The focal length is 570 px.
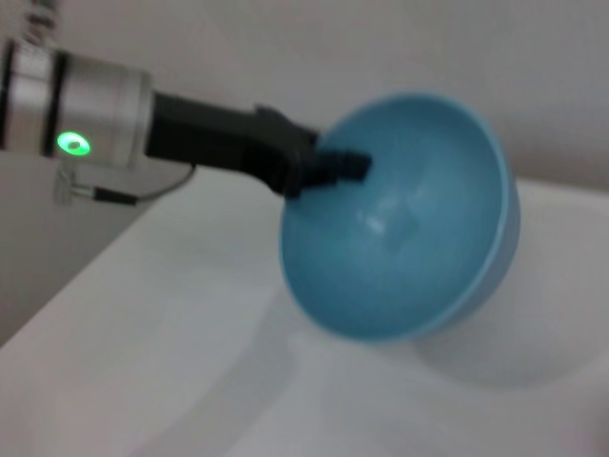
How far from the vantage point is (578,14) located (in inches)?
16.02

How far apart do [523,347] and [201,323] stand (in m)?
0.285

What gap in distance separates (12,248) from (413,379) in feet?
2.799

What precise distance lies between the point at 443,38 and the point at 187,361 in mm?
346

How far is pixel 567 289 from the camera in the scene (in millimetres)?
413

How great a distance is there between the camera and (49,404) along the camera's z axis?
1.784 feet

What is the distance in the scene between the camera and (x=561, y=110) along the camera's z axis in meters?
0.464

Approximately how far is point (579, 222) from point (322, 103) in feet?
0.914

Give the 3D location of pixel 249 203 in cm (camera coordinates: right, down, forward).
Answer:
(-7.0, -3.0, 65.4)

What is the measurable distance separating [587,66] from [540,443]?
0.270 m

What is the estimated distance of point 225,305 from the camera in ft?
1.783

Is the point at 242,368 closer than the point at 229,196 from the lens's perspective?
Yes

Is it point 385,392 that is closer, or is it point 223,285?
point 385,392

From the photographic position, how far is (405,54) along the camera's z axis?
0.500 m

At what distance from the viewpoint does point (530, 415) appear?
357mm

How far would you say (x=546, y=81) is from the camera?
1.487 feet

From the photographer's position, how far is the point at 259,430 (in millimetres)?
427

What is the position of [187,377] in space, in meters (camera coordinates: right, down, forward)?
(-0.104, 0.125, 0.490)

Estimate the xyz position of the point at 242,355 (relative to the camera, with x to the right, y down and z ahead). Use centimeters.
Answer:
(-5.8, 10.5, 48.4)

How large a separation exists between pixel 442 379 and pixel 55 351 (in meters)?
0.409

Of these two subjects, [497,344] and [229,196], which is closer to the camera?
[497,344]
